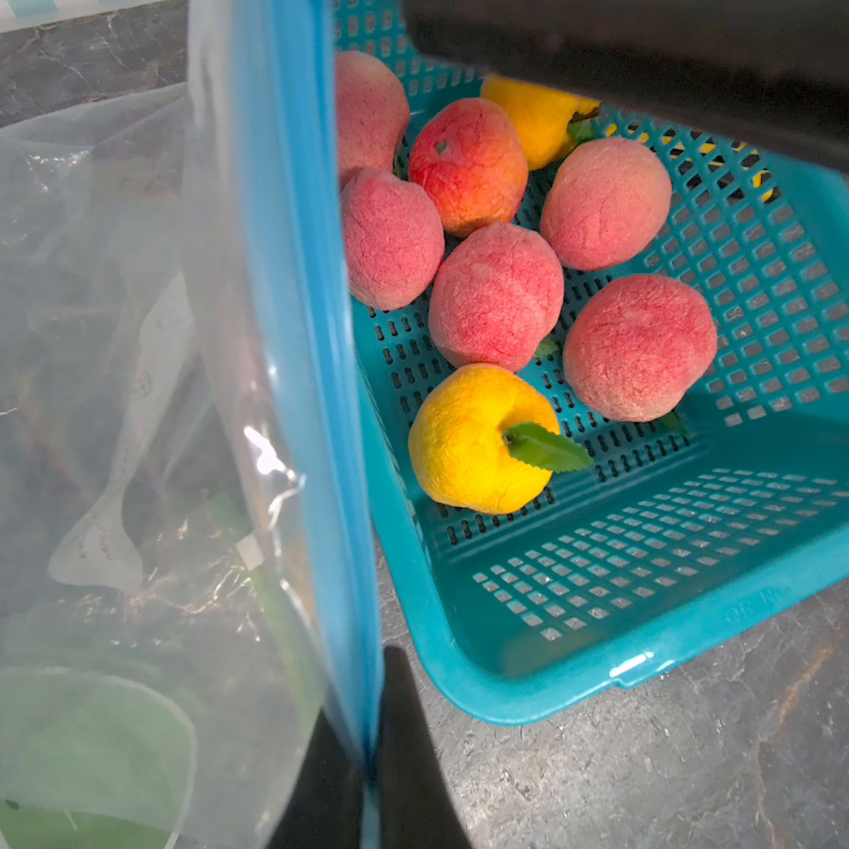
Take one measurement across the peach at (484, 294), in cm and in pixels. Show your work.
True size ≈ 6.7 cm
Edge pixels: (433, 290), (561, 301)
Size in pixels = √((561 − 433)² + (301 − 290)²) = 128 px
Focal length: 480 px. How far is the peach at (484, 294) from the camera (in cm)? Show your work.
Distance = focal length × true size / size in pixels = 480 × 6.7 / 128 = 25.1 cm
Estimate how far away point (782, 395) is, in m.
0.266
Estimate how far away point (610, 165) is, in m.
0.267
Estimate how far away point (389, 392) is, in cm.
28.8
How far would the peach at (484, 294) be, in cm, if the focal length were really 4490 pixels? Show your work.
Distance = focal length × true size / size in pixels = 4490 × 6.7 / 128 = 235.0 cm
